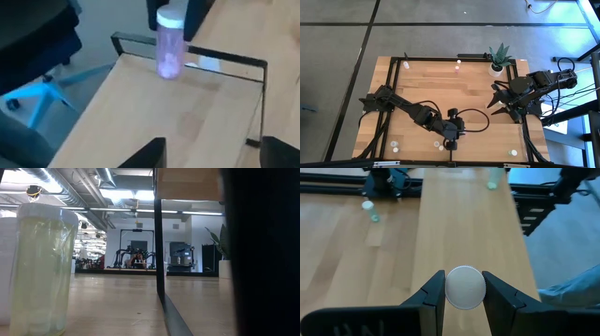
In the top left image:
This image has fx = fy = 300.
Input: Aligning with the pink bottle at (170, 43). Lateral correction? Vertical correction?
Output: 26 millimetres to the left and 11 millimetres up
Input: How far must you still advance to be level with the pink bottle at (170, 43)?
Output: 155 millimetres
